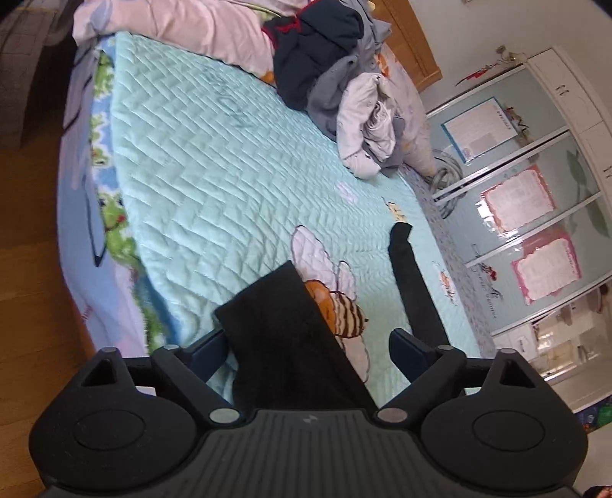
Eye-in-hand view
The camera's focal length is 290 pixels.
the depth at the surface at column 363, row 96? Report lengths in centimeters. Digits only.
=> 47.8
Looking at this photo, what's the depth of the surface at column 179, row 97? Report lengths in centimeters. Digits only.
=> 24.0
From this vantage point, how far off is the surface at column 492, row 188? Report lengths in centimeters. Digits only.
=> 206.8
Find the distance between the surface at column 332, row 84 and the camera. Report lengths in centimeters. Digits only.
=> 45.2
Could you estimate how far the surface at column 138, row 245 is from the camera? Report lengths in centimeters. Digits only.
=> 16.3
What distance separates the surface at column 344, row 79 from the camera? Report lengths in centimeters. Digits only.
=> 46.4
